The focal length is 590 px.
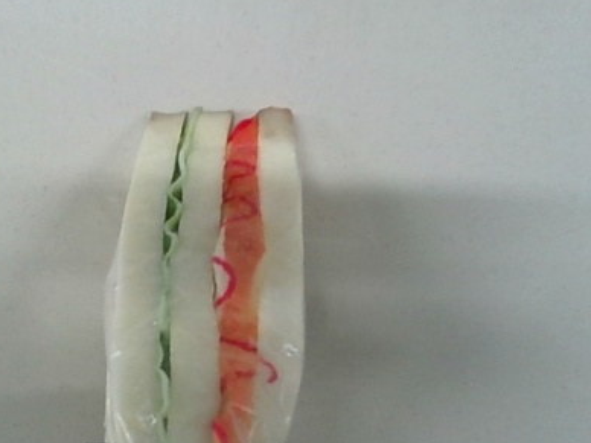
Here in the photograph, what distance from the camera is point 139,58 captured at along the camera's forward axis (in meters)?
0.19

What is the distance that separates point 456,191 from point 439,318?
0.156 feet

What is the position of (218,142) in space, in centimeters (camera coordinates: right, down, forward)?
(-2.3, -2.3, 17.5)

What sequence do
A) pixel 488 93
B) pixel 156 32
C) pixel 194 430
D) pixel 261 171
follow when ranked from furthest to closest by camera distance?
pixel 488 93 → pixel 156 32 → pixel 261 171 → pixel 194 430

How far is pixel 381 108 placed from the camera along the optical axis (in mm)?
203

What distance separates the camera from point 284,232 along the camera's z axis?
0.15 metres

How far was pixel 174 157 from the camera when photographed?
166mm

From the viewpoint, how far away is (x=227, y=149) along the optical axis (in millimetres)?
173

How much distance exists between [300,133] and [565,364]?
139mm

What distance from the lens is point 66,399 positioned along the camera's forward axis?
0.21m

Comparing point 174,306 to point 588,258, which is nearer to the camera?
point 174,306

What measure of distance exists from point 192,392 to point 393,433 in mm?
126

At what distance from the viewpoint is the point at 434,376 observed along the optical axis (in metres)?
0.23

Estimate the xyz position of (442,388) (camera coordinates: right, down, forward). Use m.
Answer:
(0.057, 0.065, 0.231)

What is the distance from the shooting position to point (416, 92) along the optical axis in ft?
0.67

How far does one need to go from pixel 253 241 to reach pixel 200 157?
33 mm

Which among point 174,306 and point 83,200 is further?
point 83,200

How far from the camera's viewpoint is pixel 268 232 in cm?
15.3

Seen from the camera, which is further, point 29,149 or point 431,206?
point 431,206

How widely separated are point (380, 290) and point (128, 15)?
12.5cm

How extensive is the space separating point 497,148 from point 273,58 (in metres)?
0.08

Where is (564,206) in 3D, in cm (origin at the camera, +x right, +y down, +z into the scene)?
(9.4, -0.5, 22.1)

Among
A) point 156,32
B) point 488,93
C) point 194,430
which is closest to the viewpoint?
point 194,430
